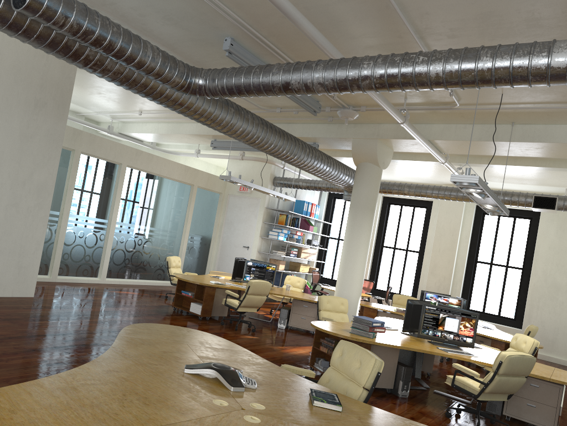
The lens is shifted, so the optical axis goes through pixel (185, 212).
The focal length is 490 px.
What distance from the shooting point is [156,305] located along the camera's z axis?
414 inches

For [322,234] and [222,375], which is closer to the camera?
[222,375]

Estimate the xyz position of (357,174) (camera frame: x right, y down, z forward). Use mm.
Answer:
(3554, -793, 10114)

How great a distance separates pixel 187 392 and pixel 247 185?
790 centimetres

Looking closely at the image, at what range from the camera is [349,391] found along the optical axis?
13.2ft

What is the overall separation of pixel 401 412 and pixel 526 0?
15.4 feet

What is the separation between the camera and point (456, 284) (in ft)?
47.7

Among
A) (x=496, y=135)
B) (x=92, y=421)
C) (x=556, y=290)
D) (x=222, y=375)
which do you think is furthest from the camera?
(x=556, y=290)

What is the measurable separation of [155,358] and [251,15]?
430 centimetres

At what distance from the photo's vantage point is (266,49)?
22.8ft

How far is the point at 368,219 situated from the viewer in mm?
9926

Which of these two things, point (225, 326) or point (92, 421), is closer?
point (92, 421)

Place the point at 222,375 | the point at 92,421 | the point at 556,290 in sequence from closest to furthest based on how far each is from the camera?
the point at 92,421
the point at 222,375
the point at 556,290

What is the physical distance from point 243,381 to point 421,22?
14.4 feet

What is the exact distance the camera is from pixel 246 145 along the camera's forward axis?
1215cm

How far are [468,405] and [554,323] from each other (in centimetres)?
832

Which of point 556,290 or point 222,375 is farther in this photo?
point 556,290

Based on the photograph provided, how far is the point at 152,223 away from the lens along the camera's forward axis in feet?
44.2

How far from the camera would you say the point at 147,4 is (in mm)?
6201

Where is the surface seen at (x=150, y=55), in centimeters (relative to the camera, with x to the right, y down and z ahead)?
(-38, -172, 537)

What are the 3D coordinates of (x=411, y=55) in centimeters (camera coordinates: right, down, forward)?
(204, -142, 443)

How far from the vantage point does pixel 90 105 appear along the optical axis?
42.3 feet

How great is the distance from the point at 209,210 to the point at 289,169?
9.07 feet
